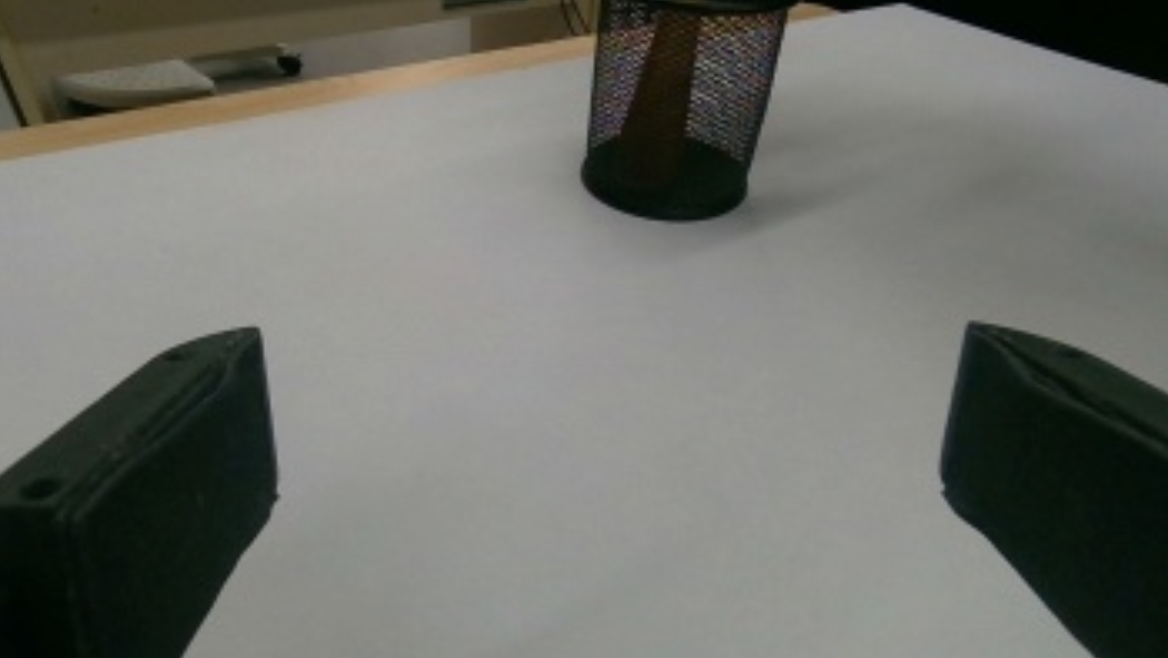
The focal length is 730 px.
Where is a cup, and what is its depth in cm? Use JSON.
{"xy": [689, 85], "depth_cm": 30.1}
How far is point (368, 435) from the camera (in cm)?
22.6
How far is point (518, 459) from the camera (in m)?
0.22
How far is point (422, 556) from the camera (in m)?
0.19
